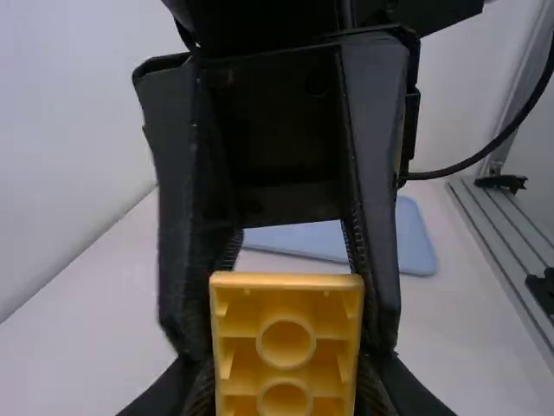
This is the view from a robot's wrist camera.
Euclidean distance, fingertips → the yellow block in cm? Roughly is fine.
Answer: My estimate: 2 cm.
